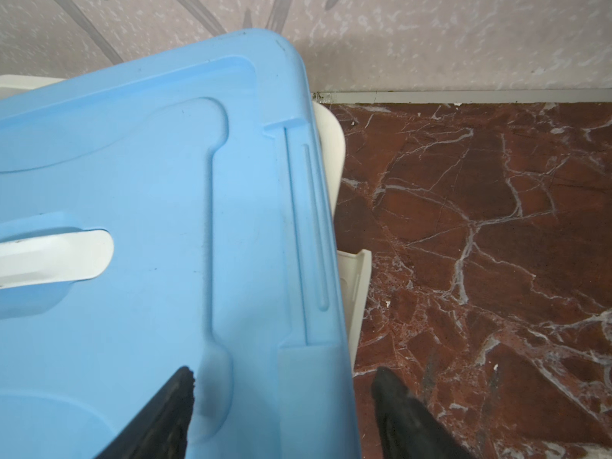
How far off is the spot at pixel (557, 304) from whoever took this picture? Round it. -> It's about 27 centimeters away.
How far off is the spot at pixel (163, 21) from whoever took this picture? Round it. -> It's about 32 centimeters away.
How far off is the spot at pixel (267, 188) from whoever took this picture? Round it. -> It's about 12 centimeters away.
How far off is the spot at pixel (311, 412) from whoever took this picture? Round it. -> It's about 9 centimeters away.
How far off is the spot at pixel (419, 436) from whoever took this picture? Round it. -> It's about 7 centimeters away.
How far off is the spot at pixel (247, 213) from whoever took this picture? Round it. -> It's about 12 centimeters away.
